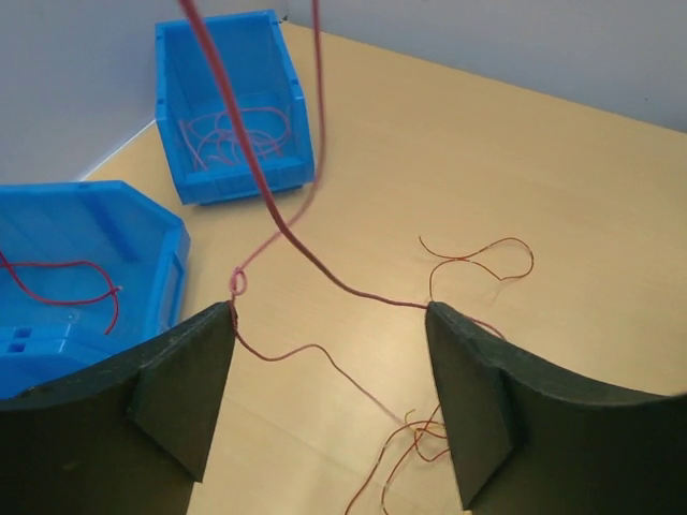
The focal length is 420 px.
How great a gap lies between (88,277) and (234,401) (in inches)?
8.35

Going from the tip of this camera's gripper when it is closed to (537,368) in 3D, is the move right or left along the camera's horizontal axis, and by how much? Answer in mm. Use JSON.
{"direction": "right", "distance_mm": 45}

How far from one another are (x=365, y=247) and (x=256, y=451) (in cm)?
23.2

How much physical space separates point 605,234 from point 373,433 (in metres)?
0.35

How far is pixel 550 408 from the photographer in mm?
61

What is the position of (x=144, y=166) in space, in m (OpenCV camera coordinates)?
(-0.262, -0.125, 0.540)

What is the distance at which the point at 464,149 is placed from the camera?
1.834 ft

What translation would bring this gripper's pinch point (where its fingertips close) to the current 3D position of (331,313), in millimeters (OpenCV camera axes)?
(-10, 34, 268)

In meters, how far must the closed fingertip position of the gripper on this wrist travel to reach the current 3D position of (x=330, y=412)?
0.24

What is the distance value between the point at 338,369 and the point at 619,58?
581 millimetres

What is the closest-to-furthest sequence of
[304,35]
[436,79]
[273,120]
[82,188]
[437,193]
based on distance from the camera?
[82,188] → [437,193] → [273,120] → [436,79] → [304,35]

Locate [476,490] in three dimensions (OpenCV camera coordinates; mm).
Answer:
(30, 53, 96)

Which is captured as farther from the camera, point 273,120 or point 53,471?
point 273,120

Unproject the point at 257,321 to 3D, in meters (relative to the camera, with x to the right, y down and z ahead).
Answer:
(-0.088, 0.057, 0.412)

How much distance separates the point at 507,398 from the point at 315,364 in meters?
0.32

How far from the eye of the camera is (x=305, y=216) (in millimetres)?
490

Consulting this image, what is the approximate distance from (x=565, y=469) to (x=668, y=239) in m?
0.54

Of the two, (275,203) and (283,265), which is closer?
(283,265)

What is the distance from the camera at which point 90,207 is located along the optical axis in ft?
1.23

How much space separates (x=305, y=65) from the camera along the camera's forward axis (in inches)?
26.50

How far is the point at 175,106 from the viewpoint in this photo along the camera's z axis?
49.0 cm

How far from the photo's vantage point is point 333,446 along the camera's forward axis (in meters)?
0.35

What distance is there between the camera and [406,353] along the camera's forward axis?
15.53 inches

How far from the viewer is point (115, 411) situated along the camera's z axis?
0.07 metres

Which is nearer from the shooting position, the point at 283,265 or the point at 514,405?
the point at 514,405

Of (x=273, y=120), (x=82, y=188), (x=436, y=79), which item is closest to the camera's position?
(x=82, y=188)

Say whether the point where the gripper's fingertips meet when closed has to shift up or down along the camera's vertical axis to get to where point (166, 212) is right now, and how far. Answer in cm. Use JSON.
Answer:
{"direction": "up", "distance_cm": 6.5}
